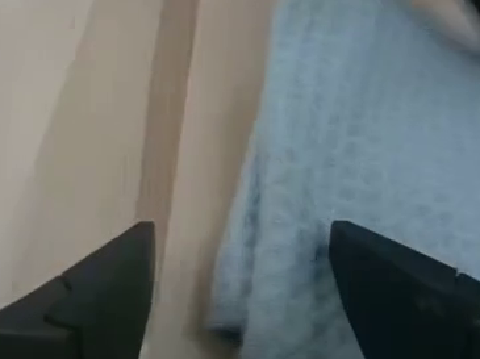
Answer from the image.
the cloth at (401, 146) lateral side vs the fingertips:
right
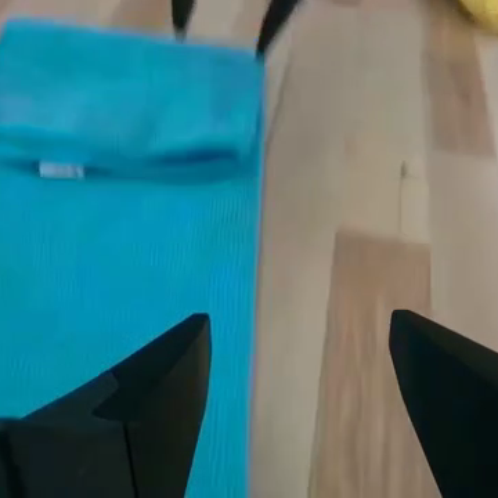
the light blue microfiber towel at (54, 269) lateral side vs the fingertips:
left
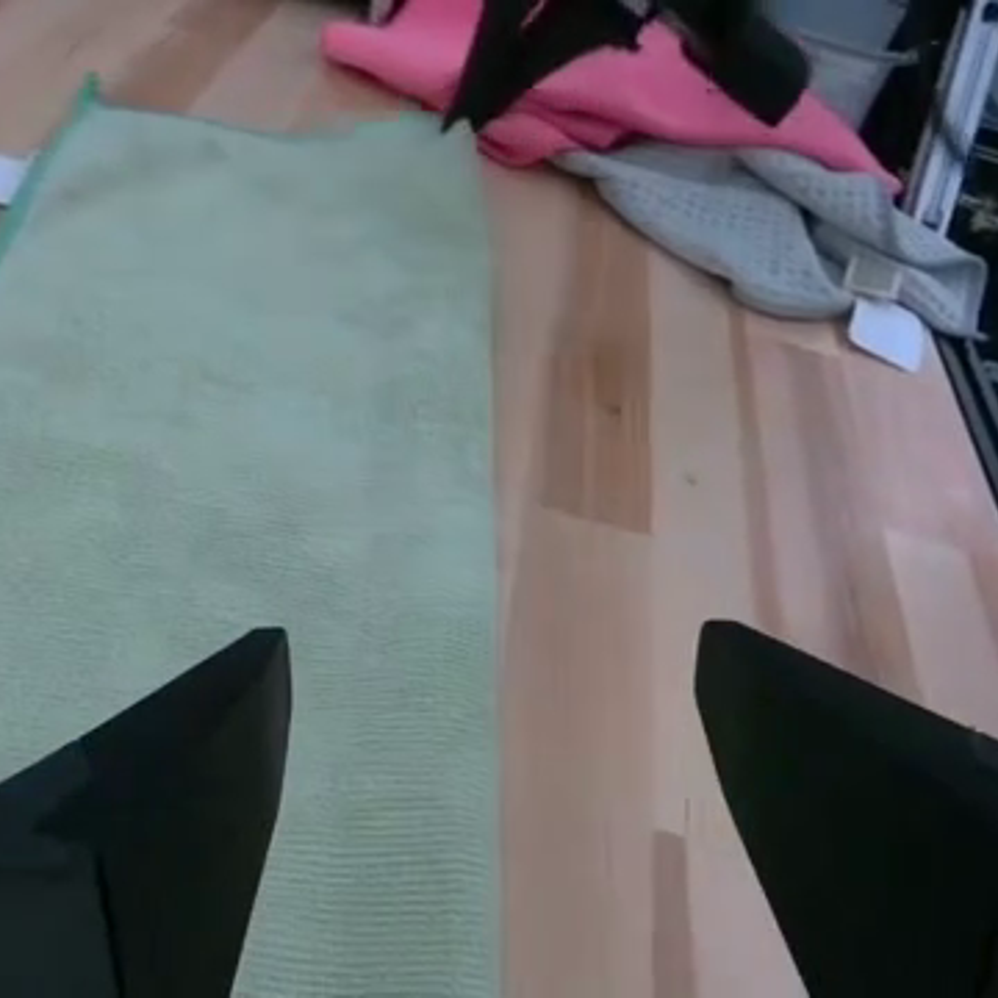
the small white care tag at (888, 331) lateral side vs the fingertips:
right
